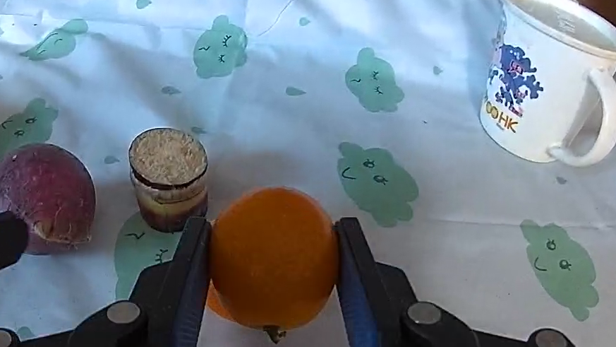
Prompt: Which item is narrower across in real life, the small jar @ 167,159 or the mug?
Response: small jar

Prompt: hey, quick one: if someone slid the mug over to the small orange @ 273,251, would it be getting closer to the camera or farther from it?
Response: closer

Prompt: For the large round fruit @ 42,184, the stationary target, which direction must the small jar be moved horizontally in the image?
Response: left

